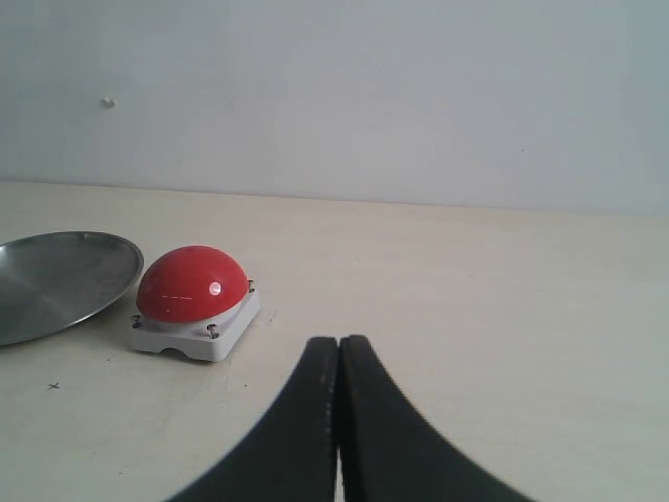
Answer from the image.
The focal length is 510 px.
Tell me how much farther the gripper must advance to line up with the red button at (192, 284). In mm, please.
Approx. 266 mm.
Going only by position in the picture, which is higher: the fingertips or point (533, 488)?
The fingertips.
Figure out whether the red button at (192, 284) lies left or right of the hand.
Left.
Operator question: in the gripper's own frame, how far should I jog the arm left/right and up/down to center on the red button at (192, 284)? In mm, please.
Left by 109 mm / down by 109 mm.
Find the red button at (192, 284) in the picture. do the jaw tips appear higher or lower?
Lower.
